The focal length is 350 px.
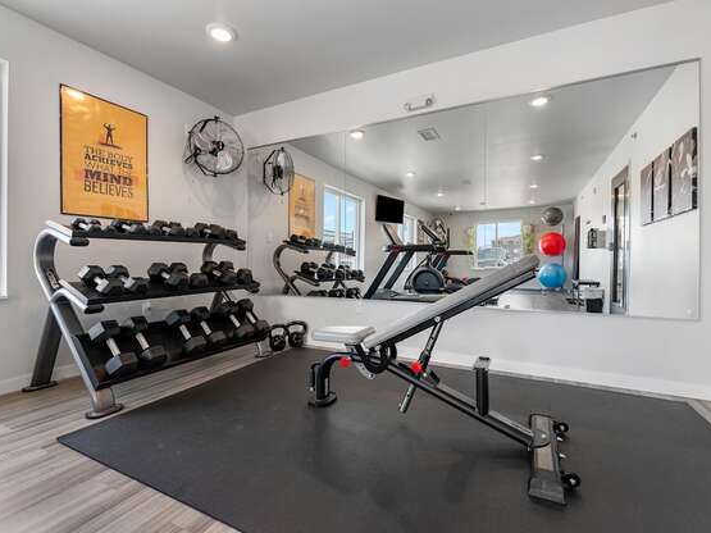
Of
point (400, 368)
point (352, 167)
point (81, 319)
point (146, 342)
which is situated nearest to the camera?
point (400, 368)

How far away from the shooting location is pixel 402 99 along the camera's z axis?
3439mm

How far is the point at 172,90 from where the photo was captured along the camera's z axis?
12.3ft

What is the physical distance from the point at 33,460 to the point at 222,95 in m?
3.62

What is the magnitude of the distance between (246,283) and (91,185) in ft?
5.03

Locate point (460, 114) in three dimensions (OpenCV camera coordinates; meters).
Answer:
(0.98, -1.40, 3.21)

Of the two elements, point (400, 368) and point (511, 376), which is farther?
point (511, 376)

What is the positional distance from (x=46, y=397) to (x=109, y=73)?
9.04 feet

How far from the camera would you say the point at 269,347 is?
3.68 metres

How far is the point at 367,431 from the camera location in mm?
1985

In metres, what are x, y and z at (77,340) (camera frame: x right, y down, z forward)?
(-1.76, 0.47, 2.27)

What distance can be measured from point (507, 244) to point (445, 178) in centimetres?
95

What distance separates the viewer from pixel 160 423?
2113 mm

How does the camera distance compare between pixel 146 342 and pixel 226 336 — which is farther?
pixel 226 336

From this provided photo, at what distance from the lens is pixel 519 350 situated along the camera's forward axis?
2.95 meters

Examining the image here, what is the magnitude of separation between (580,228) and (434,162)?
1499 millimetres

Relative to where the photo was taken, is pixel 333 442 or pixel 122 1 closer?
pixel 333 442

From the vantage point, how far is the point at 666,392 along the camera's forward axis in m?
2.45

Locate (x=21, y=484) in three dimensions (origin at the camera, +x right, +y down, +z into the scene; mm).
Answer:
(-1431, 937, 1542)

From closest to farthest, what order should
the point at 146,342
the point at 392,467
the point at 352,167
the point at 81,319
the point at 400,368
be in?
1. the point at 392,467
2. the point at 400,368
3. the point at 146,342
4. the point at 81,319
5. the point at 352,167

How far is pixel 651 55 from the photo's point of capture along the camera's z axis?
8.09 feet

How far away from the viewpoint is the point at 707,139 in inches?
91.3

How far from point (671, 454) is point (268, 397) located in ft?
7.64
